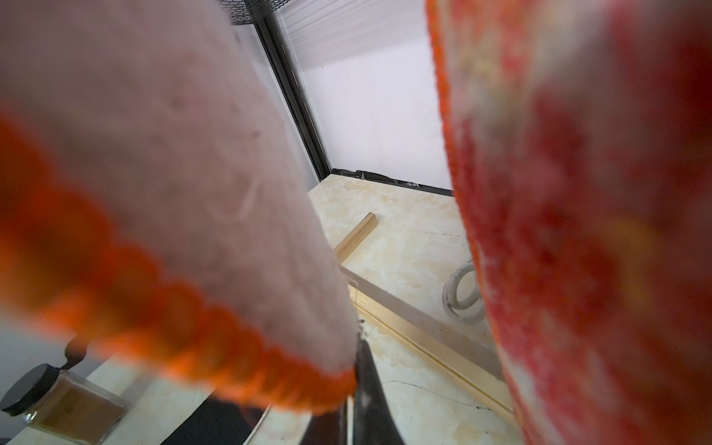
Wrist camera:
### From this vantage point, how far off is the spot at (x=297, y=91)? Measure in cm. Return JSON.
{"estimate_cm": 59.6}

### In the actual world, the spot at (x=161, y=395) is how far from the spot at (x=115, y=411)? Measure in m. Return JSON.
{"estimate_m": 0.053}

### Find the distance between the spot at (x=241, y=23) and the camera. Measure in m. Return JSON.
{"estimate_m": 0.476}

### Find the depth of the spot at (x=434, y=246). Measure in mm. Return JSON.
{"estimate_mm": 358}

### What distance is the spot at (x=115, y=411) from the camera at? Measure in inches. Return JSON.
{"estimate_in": 12.4}

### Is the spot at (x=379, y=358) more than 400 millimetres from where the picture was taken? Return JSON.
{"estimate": false}

